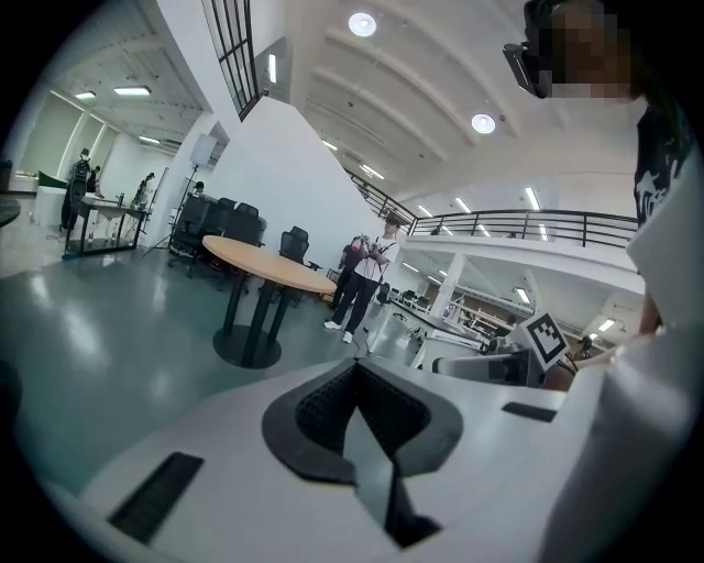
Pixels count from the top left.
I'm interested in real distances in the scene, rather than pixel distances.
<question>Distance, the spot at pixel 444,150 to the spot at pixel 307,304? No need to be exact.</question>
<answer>6.4 m</answer>
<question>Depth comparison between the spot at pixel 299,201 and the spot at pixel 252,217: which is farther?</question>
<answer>the spot at pixel 299,201</answer>
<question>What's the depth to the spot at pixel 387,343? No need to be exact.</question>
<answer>2.7 m</answer>
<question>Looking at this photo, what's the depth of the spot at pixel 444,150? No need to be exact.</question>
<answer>4.3 m</answer>
